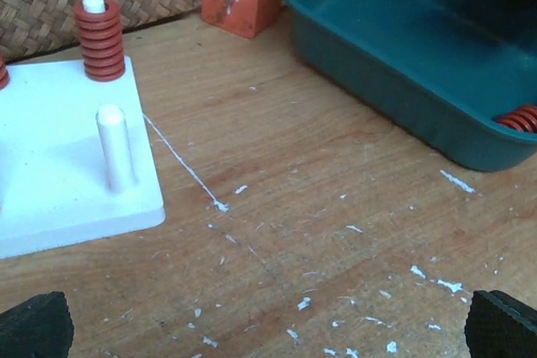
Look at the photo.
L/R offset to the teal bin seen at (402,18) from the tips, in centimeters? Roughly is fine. right 13 centimeters
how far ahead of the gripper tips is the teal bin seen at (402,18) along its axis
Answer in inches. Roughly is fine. 14 inches
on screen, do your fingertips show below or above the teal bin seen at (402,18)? below
